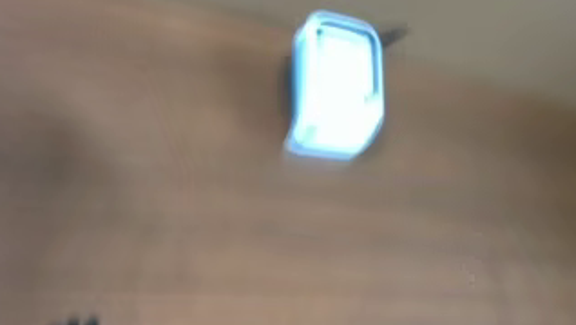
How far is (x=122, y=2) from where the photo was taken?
0.624 meters

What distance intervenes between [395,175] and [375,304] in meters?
0.155

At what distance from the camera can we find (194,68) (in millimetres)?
613

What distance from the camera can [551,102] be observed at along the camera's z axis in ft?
2.694

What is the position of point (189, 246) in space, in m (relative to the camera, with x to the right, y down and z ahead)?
(-0.079, 0.069, 0.509)

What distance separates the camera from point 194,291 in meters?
0.490

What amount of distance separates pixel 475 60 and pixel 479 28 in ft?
0.212

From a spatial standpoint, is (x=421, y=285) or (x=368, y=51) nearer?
(x=421, y=285)

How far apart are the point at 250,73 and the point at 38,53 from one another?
0.646ft

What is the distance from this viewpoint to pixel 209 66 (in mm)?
620

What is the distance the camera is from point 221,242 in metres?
0.521

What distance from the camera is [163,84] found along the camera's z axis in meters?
0.588

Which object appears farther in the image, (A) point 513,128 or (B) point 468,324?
(A) point 513,128

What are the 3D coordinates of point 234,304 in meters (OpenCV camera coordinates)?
(-0.041, 0.116, 0.495)

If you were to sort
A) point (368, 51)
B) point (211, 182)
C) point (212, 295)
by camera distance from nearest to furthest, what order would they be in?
point (212, 295) → point (211, 182) → point (368, 51)

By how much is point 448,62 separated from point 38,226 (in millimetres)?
536

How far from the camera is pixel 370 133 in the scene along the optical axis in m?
0.616

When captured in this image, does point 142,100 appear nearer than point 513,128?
Yes

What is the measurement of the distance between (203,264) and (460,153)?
34.7 cm

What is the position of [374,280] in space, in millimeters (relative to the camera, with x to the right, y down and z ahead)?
(83, 112, 554)

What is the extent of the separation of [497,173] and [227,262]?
0.364 meters

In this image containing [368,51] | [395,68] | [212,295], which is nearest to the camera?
[212,295]

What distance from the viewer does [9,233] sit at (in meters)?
0.468
